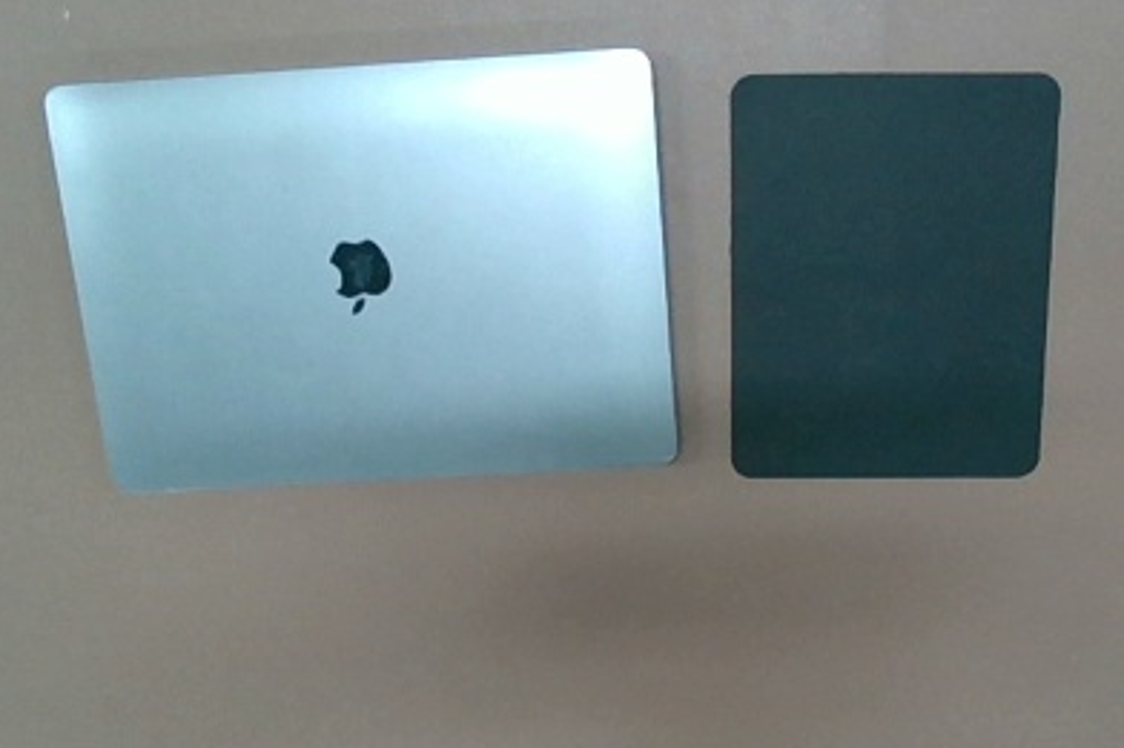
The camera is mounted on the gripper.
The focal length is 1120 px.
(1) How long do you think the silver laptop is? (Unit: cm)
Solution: roughly 30.0 centimeters
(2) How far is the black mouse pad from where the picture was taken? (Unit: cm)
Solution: roughly 56.4 centimeters
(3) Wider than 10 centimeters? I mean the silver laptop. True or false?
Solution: true
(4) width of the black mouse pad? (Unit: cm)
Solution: roughly 16.1 centimeters
